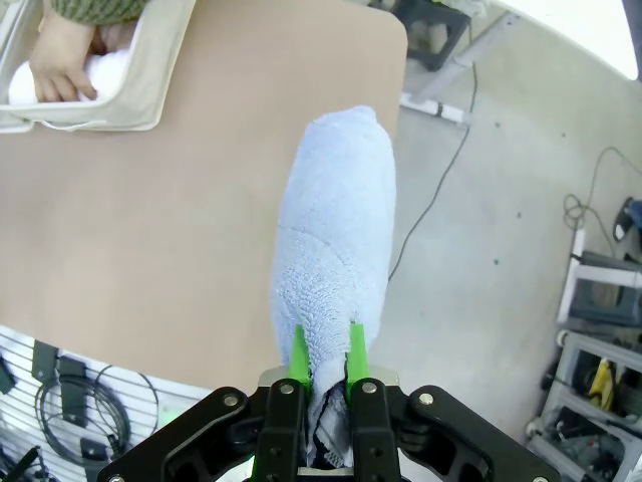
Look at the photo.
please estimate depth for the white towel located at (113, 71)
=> 0.35 m
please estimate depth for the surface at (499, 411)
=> 1.55 m
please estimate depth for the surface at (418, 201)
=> 1.44 m
